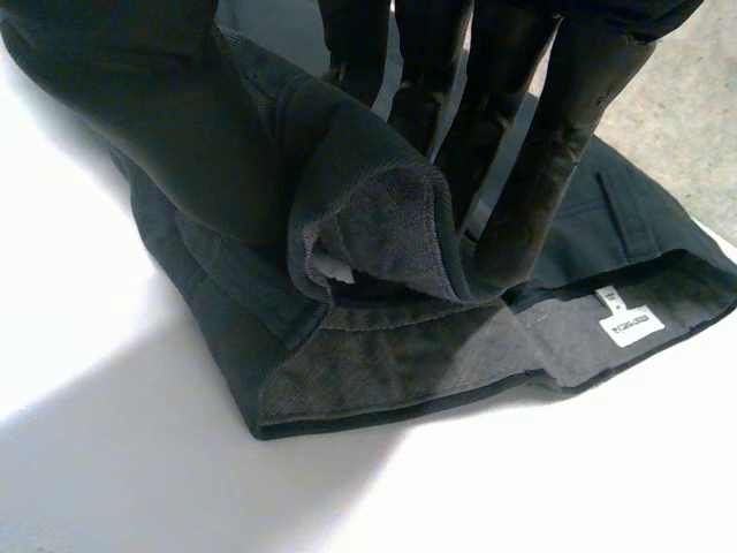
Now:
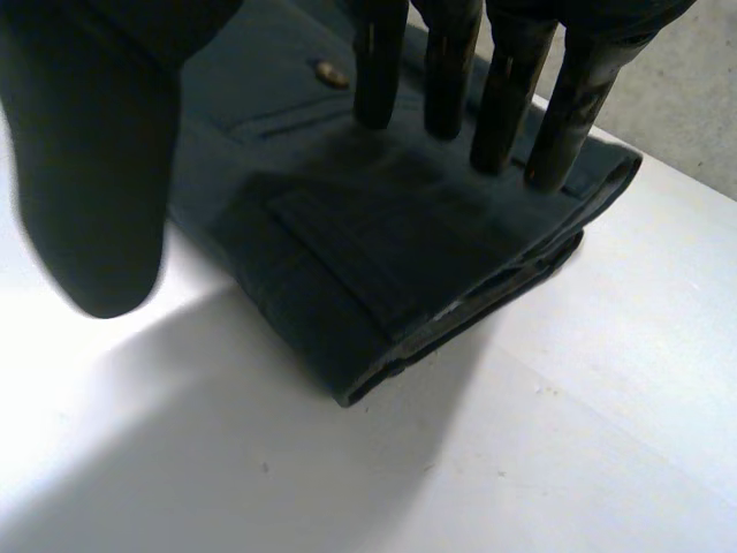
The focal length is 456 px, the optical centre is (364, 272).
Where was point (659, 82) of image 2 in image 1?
[659, 113]
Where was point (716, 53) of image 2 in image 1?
[714, 93]
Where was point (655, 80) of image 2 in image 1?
[656, 111]
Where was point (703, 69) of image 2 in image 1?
[700, 106]
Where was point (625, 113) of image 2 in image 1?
[625, 139]
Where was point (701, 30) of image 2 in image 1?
[703, 70]
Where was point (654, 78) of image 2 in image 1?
[655, 109]
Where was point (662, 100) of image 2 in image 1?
[660, 131]
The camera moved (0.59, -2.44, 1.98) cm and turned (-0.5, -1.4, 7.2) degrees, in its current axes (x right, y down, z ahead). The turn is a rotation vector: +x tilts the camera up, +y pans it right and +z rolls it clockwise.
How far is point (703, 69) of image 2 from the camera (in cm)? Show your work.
In image 1: (700, 106)
Lens distortion: small
Corrected for the turn = (700, 106) rotated by (0.5, 1.4, -7.2) degrees = (694, 56)
Parallax in y = 56 - 69 = -13 px
Pixels from centre = 56 - 272 = -216 px
Depth = (focal length × move down - pixels from centre × move ahead) / parallax = (456 × (-2.44) - (-216) × 1.98) / (-13) = (-1112.64 - (-427.68)) / (-13) = -684.96 / (-13) = 52.7 cm
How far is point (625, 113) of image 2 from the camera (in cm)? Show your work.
In image 1: (625, 139)
Lens distortion: small
Corrected for the turn = (625, 139) rotated by (0.5, 1.4, -7.2) degrees = (621, 100)
Parallax in y = 100 - 113 = -13 px
Pixels from centre = 100 - 272 = -172 px
Depth = (focal length × move down - pixels from centre × move ahead) / parallax = (456 × (-2.44) - (-172) × 1.98) / (-13) = (-1112.64 - (-340.56)) / (-13) = -772.08 / (-13) = 59.4 cm
